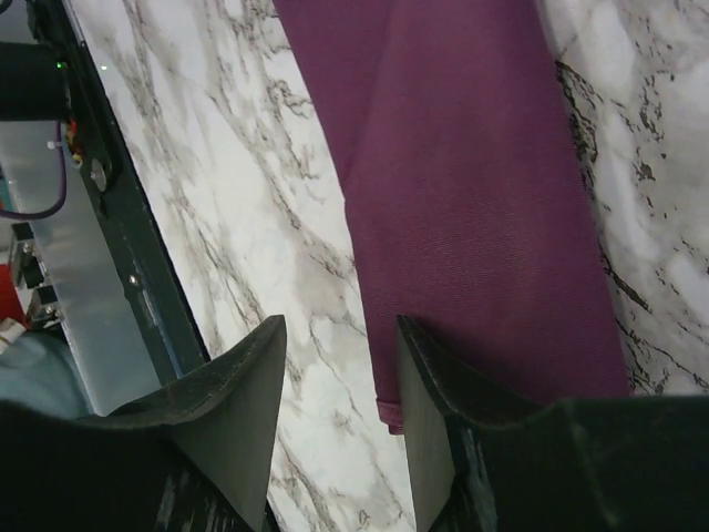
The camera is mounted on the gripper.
Q: Can you tell me which is farther away, the point at (x=400, y=77) or the point at (x=424, y=450)?
A: point at (x=400, y=77)
Q: Can you tell me which is farther away, the point at (x=591, y=335) or the point at (x=191, y=421)?
A: point at (x=591, y=335)
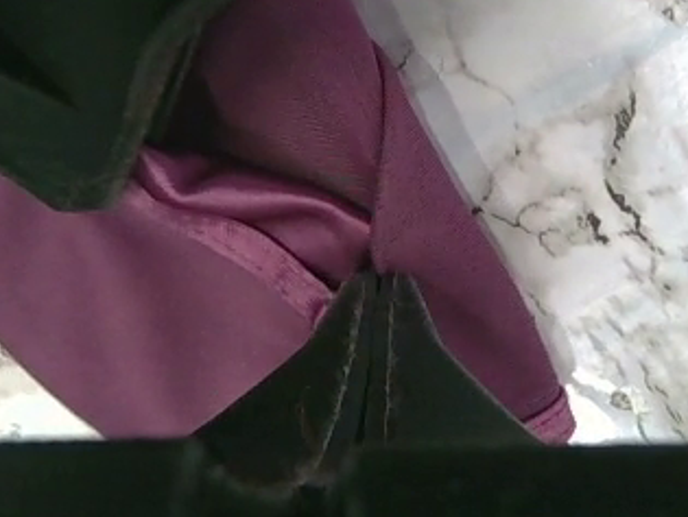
Q: Can you tell me which is farther away, the point at (x=226, y=160) or the point at (x=483, y=424)?
A: point at (x=226, y=160)
Q: Can you tell me which is farther away, the point at (x=558, y=105) or the point at (x=492, y=430)?
A: point at (x=558, y=105)
